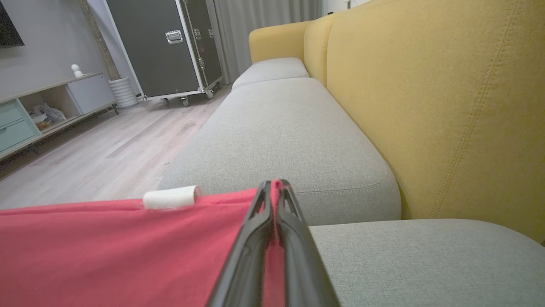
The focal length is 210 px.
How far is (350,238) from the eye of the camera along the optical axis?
281mm

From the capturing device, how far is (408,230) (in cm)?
28.5

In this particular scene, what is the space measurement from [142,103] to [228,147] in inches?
117.27

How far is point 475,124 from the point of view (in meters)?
0.294

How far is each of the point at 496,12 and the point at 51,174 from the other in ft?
7.057

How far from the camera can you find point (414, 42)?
1.271 ft

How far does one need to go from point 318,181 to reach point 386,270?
21.6 centimetres

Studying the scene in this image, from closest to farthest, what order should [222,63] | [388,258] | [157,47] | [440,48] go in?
1. [388,258]
2. [440,48]
3. [157,47]
4. [222,63]

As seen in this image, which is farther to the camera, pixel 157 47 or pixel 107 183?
pixel 157 47

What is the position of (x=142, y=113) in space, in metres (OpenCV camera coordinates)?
(-1.521, -0.666, 2.418)

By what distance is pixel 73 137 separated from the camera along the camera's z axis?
2020 millimetres

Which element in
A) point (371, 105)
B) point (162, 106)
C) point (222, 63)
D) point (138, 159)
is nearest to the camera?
point (371, 105)

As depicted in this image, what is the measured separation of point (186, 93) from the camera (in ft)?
7.530

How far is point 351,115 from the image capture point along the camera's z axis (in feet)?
2.594

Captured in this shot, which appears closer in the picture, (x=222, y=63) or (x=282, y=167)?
(x=282, y=167)

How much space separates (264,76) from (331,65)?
21.19 inches

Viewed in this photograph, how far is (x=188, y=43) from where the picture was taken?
2031 millimetres

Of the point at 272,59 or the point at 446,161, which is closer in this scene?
the point at 446,161

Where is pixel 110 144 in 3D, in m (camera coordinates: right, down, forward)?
(-1.337, -0.215, 1.701)

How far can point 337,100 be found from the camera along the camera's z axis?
0.992m

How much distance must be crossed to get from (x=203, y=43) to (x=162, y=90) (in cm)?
71.1

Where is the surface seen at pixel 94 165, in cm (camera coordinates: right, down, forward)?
(-122.4, -3.2, 140.5)

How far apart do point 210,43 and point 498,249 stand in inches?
121.93
